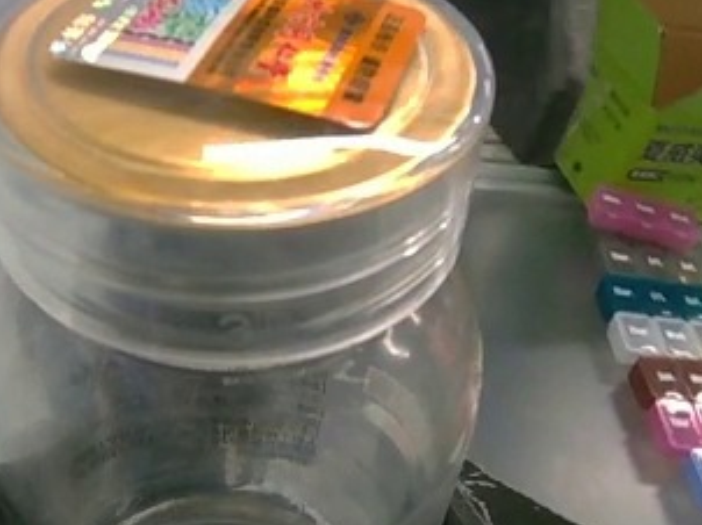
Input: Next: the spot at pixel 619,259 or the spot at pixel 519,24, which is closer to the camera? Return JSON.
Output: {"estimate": "spot at pixel 519,24"}
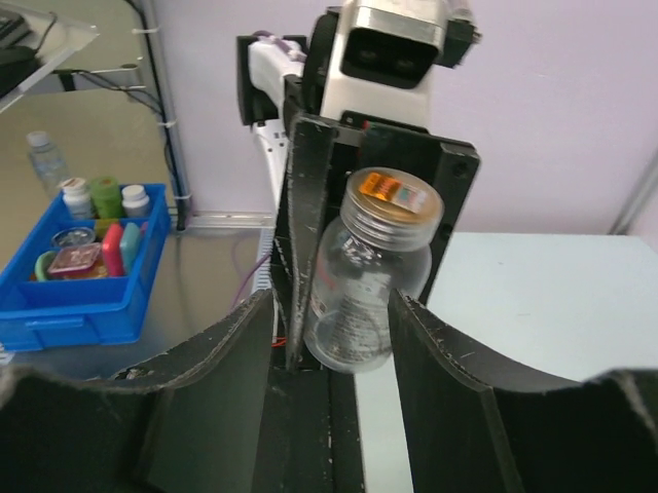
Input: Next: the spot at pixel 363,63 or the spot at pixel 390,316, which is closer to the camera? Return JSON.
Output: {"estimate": "spot at pixel 390,316"}
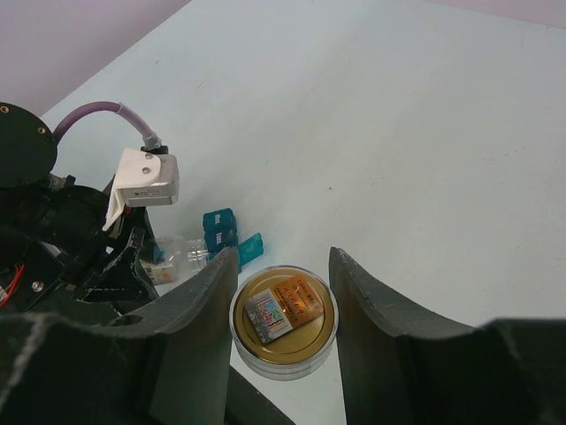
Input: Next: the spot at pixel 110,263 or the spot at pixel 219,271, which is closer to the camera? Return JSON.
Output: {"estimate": "spot at pixel 219,271"}
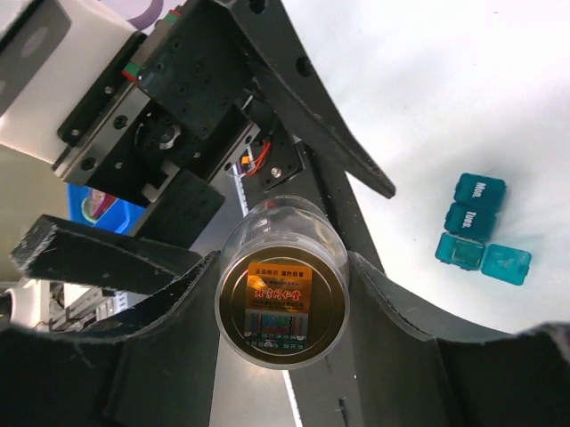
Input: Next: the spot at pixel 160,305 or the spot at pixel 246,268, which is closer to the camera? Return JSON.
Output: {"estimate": "spot at pixel 160,305"}
